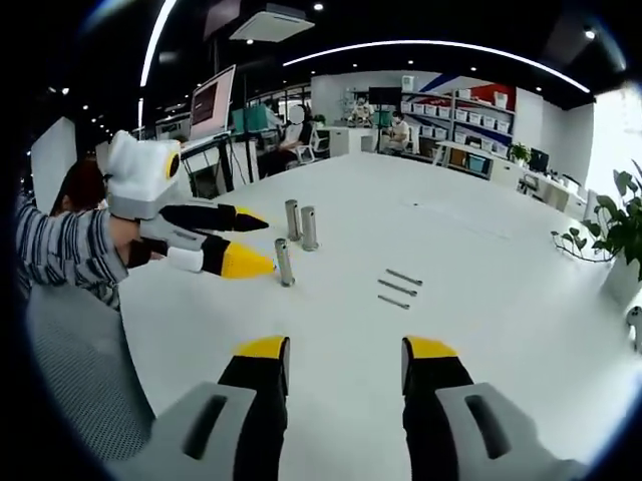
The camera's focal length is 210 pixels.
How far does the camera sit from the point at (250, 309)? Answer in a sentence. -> The point at (250, 309) appears at a camera distance of 22.3 cm.
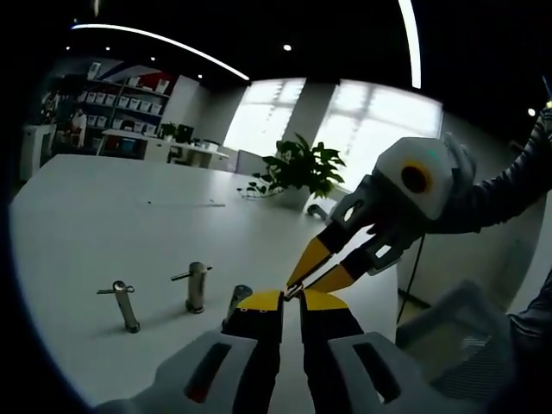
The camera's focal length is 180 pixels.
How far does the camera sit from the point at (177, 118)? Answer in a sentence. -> The point at (177, 118) appears at a camera distance of 420.2 cm.
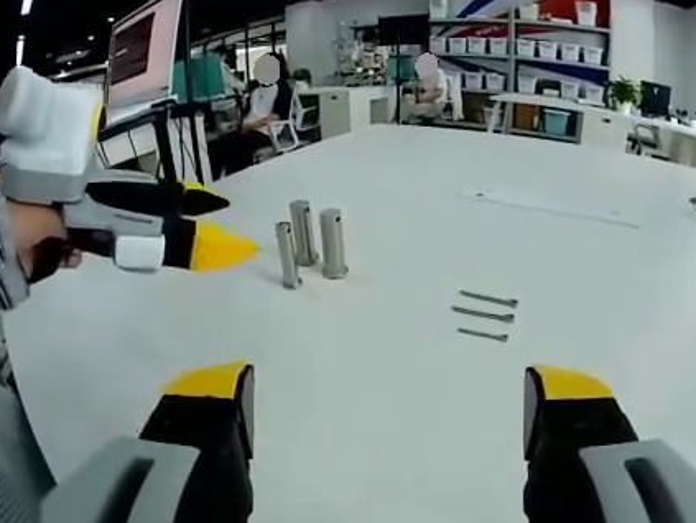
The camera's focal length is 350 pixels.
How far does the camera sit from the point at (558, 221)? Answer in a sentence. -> The point at (558, 221) appears at a camera distance of 40.9 cm.
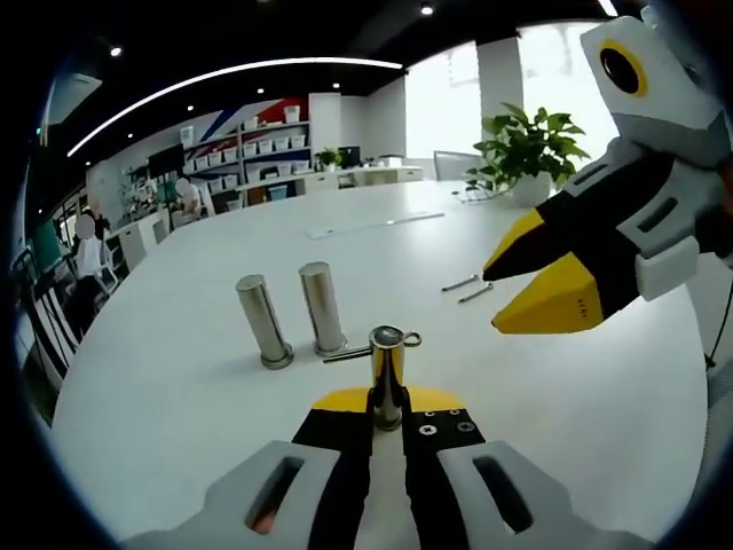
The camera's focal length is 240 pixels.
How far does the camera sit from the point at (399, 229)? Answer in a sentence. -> The point at (399, 229) appears at a camera distance of 42.2 cm.
